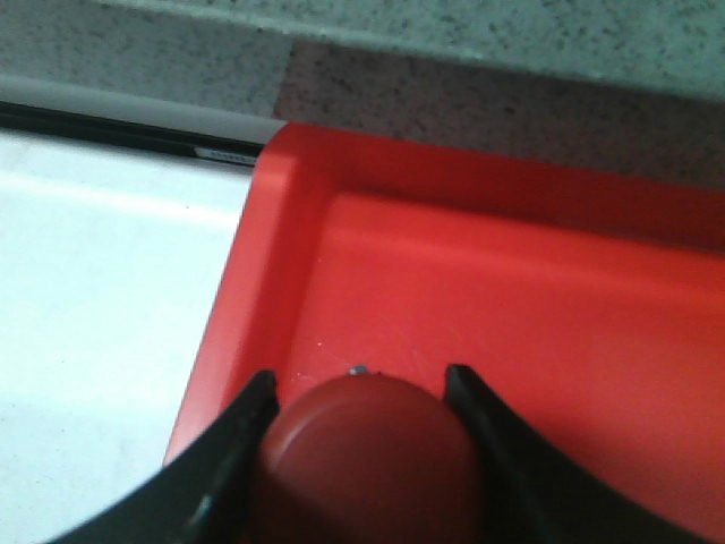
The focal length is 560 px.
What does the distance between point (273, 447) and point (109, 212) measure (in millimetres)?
168

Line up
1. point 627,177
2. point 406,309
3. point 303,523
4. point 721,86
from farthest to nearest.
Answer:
point 406,309
point 627,177
point 721,86
point 303,523

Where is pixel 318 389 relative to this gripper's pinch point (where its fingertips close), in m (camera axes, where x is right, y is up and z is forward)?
(-0.009, 0.011, -0.027)

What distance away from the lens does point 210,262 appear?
0.697 feet

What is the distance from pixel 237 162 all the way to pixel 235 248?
5.8cm

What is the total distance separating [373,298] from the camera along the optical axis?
206 mm

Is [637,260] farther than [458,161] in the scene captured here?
Yes

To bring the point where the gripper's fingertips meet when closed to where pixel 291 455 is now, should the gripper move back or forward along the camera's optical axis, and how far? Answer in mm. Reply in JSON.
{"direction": "back", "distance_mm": 35}

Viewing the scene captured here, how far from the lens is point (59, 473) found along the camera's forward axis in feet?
0.61

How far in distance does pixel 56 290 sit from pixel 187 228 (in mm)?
52

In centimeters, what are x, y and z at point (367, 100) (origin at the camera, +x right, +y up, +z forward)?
(0.2, 4.3, 15.3)

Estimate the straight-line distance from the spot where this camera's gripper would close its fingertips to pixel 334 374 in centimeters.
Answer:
8.1

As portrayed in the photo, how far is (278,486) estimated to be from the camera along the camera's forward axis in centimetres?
8.1

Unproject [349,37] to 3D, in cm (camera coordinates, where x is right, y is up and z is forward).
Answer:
(-0.2, 5.3, 13.6)

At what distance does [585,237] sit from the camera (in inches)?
8.34

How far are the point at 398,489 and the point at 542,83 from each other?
0.10 metres

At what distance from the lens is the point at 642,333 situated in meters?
0.20

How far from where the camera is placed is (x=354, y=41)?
135mm

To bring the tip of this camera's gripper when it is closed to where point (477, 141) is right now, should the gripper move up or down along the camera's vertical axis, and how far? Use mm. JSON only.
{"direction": "up", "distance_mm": 66}

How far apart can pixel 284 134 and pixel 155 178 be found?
6.8 cm

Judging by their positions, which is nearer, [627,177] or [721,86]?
[721,86]

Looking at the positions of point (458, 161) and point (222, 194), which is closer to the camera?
point (458, 161)

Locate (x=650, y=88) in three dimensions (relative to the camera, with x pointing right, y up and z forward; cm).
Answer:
(6.8, 3.9, 13.0)

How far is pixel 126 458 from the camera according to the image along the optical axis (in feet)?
0.61

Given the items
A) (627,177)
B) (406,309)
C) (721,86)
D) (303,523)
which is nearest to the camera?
(303,523)

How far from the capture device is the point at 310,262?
0.681 feet
